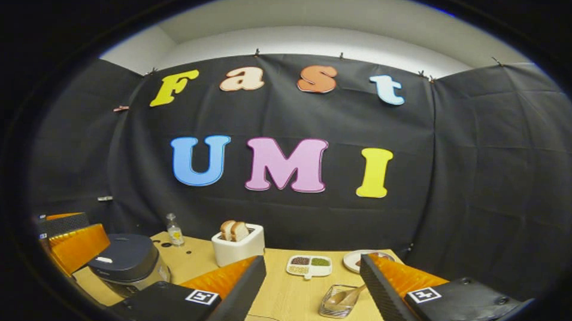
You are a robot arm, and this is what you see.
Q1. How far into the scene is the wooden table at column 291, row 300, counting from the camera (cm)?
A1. 33.5

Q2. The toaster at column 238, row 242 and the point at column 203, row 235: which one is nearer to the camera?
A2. toaster at column 238, row 242

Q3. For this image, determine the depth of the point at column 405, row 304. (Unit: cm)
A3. 4.2

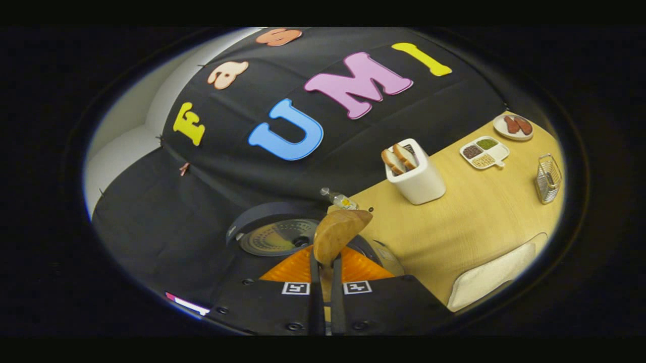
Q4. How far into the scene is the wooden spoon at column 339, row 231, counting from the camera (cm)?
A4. 10.8

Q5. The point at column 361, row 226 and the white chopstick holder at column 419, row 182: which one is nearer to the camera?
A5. point at column 361, row 226

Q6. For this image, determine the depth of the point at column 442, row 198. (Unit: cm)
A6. 34.2

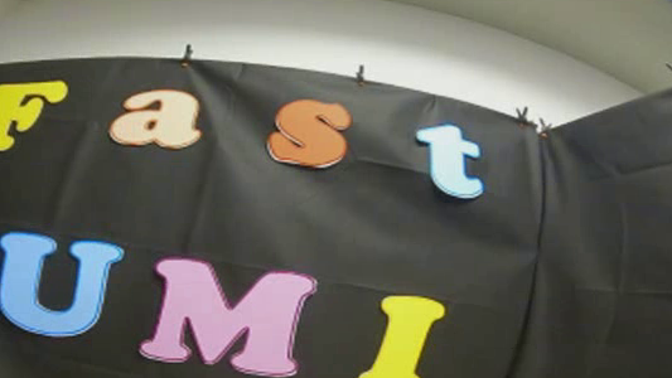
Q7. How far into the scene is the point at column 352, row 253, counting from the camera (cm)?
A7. 82.9

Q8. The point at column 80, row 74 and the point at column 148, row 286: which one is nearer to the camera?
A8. point at column 148, row 286

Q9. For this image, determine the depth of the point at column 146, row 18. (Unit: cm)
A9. 102.9

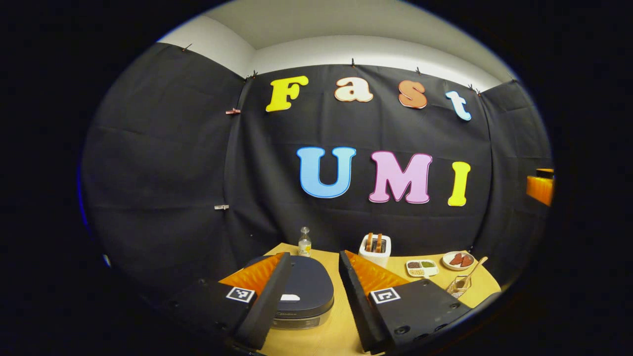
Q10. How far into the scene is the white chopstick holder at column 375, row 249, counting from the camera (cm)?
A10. 55.5

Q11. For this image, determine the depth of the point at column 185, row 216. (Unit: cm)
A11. 63.1

